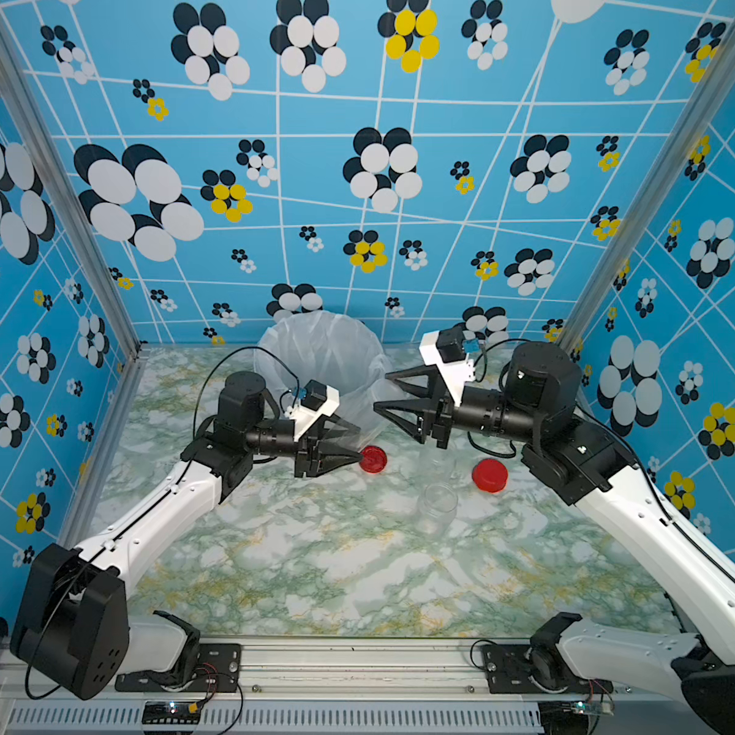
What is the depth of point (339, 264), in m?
1.085
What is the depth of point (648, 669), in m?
0.505
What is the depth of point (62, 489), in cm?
96.2
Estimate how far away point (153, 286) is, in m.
1.128
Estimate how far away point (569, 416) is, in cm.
51.3
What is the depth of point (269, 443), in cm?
65.8
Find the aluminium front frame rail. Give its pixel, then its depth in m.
(284, 688), 0.741 m
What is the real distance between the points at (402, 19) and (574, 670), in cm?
101.2
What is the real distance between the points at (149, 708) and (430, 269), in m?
1.037
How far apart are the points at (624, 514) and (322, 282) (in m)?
0.832
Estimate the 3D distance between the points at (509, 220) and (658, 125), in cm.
28.6
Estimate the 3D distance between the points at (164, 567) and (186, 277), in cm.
65.9
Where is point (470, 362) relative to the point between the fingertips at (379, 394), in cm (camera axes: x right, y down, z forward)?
9.7, -3.9, -8.2
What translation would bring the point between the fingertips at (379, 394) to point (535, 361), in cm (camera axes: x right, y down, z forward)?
15.2, -3.8, -12.6
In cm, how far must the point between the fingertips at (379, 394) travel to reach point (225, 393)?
20.8
